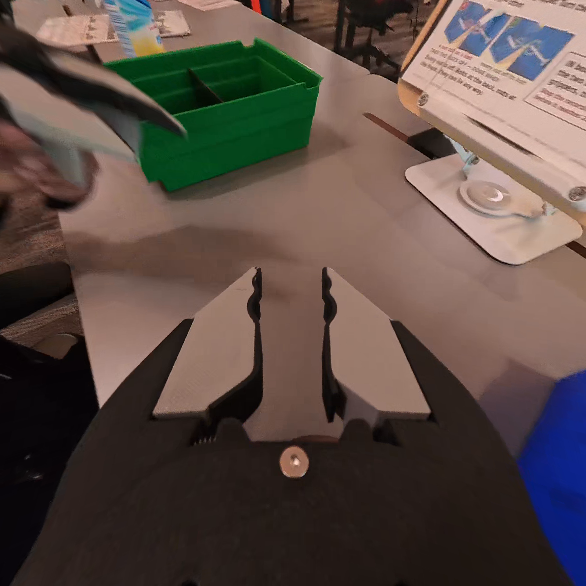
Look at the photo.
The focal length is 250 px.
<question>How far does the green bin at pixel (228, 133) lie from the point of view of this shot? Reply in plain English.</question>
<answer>Its depth is about 35.5 cm.</answer>
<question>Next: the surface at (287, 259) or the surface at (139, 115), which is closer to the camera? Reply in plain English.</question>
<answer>That's the surface at (139, 115).</answer>
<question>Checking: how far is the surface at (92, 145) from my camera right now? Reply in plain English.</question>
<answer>It's 14.9 cm away.</answer>
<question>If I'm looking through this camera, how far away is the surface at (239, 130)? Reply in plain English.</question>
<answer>Around 36.1 cm.</answer>
